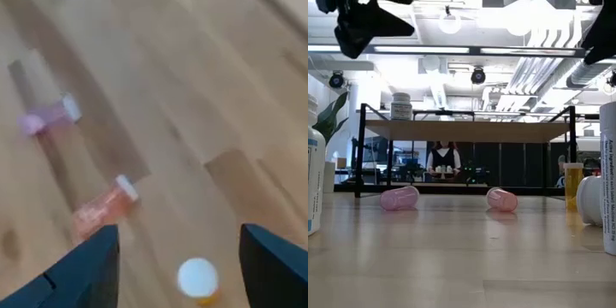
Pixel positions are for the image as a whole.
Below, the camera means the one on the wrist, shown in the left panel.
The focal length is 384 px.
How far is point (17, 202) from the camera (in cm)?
38.1
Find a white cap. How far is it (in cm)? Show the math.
Location: (197, 279)
Opposite edges: (197, 257), (197, 298)
Size in the image = 298 − 257 = 41 px
Actual size ≈ 2.6 cm
Depth = focal length × actual size / size in the image = 384 × 2.6 / 41 = 24.4 cm
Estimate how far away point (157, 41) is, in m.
0.435
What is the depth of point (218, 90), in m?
0.392
